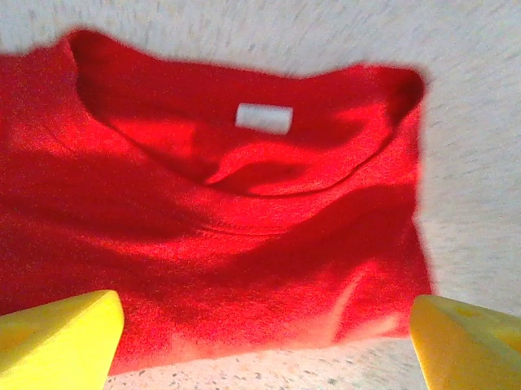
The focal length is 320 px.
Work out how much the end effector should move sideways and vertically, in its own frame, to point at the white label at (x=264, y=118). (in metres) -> left by 0.001 metres and up by 0.037 metres
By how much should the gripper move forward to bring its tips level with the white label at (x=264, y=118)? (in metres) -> 0.081 metres
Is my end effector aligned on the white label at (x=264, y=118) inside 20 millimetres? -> nope
